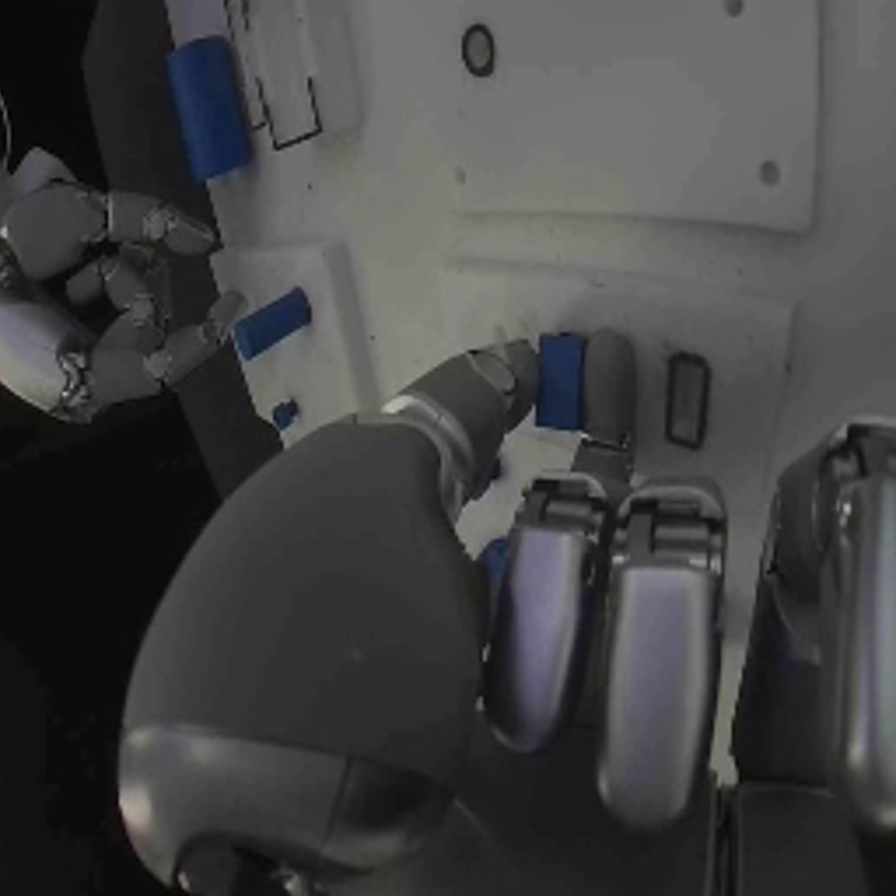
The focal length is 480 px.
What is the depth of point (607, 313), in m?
0.132
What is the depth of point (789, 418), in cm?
11.4
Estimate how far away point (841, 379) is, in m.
0.100
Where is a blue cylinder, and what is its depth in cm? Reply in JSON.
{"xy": [197, 75], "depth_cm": 19.1}
